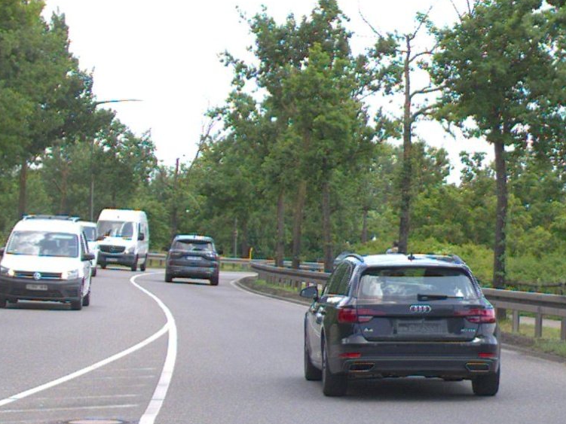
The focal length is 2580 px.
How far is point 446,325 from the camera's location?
2451 centimetres

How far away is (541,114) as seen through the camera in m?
46.6

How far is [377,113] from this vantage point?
71928 millimetres

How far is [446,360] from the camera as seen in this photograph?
24.5m

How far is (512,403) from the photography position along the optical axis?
25417 millimetres

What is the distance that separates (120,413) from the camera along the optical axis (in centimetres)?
2359

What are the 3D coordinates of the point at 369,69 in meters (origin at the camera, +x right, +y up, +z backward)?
(2.42, 3.95, -72.27)

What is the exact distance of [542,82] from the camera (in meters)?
48.5

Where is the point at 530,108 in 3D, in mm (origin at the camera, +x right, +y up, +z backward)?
(4647, 1935, -48511)

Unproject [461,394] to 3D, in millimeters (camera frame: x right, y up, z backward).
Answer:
(1858, -1885, -26750)

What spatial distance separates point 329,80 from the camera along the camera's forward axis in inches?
2791

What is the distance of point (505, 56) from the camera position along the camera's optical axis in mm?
46786

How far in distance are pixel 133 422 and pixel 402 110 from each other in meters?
49.7
